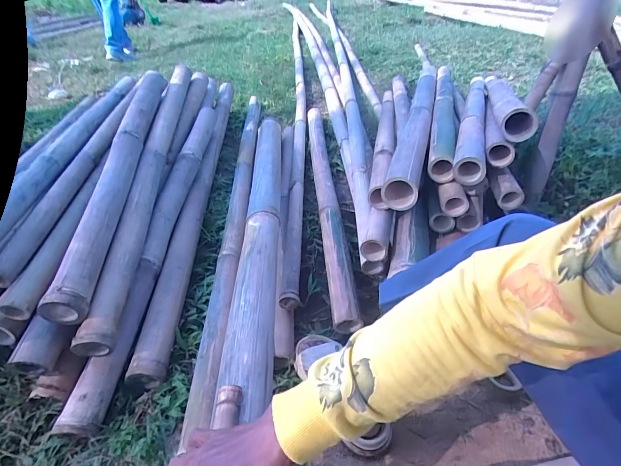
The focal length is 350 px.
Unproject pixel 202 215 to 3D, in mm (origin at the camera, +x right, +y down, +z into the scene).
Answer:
(-335, -53, 1068)

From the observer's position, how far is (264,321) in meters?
0.571

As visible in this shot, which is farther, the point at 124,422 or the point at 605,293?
the point at 124,422

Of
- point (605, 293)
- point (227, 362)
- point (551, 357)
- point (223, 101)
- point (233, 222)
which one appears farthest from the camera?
point (223, 101)

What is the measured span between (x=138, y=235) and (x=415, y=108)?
824 millimetres

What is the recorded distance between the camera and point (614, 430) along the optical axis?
0.340 m

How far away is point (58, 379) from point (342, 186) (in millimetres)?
918

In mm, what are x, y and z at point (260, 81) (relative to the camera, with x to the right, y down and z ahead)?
(-328, -991, 2265)

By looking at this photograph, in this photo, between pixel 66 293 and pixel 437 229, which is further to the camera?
pixel 437 229

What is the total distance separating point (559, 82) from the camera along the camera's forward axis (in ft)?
2.746

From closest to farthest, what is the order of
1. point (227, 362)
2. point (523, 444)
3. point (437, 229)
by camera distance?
point (227, 362) → point (523, 444) → point (437, 229)

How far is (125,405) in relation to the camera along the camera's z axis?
0.684 meters

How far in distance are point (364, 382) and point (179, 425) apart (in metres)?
0.521

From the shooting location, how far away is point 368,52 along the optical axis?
7.343 feet

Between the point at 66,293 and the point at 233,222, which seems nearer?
the point at 66,293

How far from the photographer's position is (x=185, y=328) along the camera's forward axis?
2.644 ft

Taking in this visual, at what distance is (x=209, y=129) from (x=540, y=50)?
6.033 feet

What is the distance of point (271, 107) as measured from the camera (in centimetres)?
192.1

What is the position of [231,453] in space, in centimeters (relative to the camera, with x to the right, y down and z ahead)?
(-7.2, 20.2, 31.7)

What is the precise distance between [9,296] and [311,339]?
1.928ft

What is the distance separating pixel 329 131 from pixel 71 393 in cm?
124.4

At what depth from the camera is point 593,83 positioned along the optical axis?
1495 millimetres

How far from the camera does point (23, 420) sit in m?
0.662
